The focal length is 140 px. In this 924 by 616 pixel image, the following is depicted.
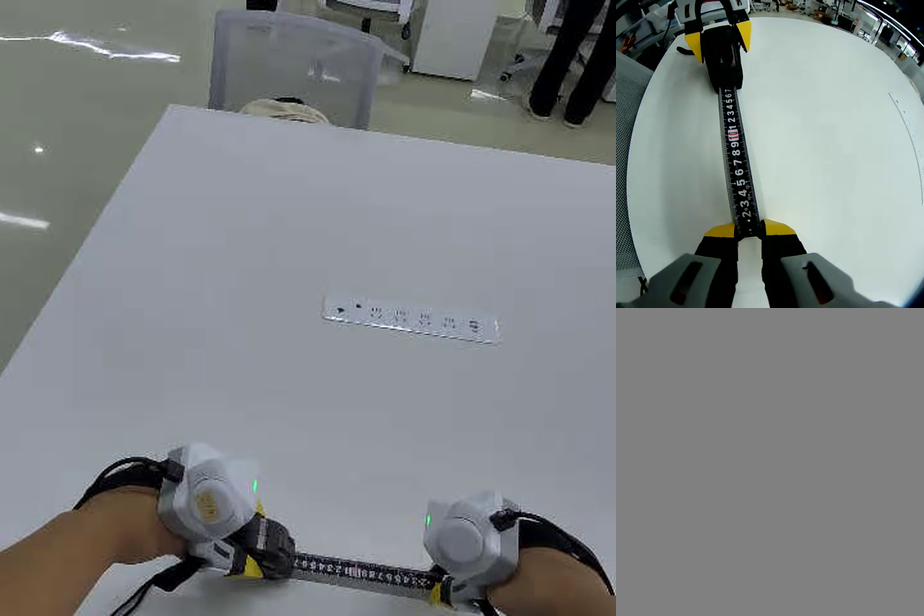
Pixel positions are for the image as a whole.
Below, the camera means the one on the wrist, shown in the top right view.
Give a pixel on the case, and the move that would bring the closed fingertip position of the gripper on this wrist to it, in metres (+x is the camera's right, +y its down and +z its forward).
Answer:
[722, 58], offset (-0.037, -0.178, -0.002)

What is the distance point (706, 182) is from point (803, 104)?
154 mm

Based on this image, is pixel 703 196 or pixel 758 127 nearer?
pixel 703 196

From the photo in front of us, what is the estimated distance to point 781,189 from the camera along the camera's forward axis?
0.134 meters

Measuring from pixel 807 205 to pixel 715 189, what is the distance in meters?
0.098

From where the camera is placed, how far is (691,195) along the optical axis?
0.123 m

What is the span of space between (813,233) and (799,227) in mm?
18

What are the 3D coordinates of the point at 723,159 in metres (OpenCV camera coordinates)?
(-0.049, 0.006, 0.138)

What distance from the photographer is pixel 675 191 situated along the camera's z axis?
4.80 inches

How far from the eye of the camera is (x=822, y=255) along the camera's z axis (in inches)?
4.49

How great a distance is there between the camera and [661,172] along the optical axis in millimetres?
126

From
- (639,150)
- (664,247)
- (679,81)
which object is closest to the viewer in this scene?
(664,247)

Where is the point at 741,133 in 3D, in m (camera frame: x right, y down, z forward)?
(-0.029, -0.021, 0.137)

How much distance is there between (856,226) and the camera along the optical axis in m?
0.127

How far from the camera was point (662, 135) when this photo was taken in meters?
0.141

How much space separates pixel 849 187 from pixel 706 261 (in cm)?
16.0

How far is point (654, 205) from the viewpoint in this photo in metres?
0.112

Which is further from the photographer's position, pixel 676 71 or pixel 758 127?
pixel 676 71
